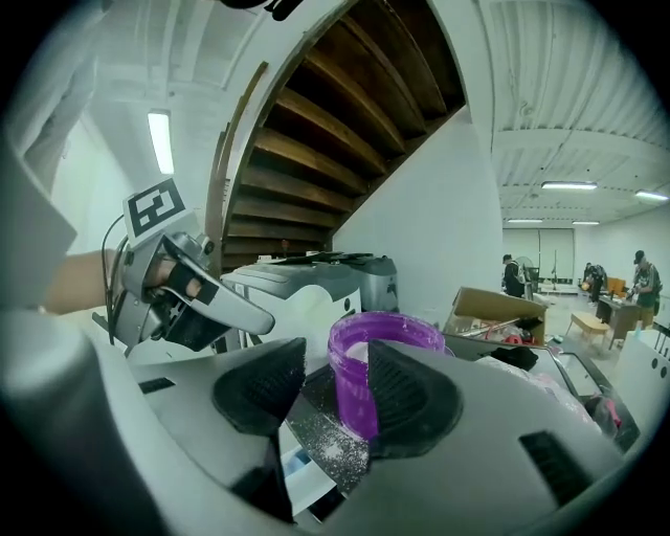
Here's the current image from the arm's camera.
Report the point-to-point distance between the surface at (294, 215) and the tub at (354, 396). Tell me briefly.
Around 5.0 feet, point to point.
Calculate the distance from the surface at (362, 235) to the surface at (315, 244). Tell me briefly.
I get 2.2 feet.
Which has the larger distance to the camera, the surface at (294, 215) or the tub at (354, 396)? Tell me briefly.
The surface at (294, 215) is more distant.
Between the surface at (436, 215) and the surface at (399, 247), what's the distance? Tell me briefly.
Just about 1.5 feet.
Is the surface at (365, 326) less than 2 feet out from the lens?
Yes.
